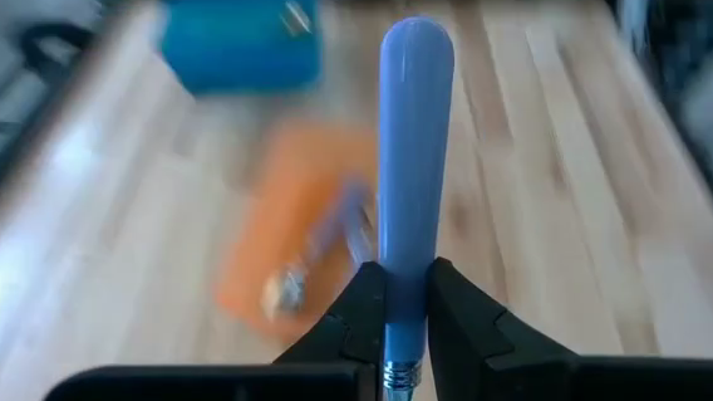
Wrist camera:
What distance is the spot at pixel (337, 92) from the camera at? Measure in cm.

About 50.2 centimetres.

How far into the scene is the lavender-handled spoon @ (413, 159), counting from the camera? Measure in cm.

About 8.9 centimetres.

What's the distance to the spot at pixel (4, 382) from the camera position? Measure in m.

About 0.317 metres.

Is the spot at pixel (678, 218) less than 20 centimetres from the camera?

No.

